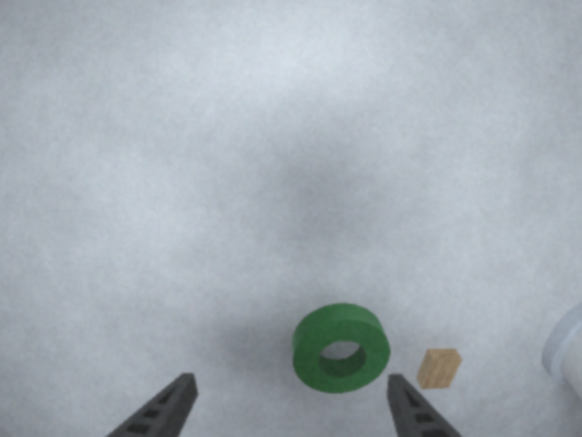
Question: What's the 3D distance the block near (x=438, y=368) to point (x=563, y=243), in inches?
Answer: My estimate is 5.4 inches.

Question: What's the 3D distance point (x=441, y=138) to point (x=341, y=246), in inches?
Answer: My estimate is 3.4 inches.

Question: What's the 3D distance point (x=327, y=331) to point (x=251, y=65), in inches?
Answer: My estimate is 6.2 inches.

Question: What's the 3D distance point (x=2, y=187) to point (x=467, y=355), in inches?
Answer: My estimate is 14.6 inches.

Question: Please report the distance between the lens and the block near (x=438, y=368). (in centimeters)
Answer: The block near (x=438, y=368) sits about 21.6 centimeters away.

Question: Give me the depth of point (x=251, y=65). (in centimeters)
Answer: 16.8 centimeters, roughly.

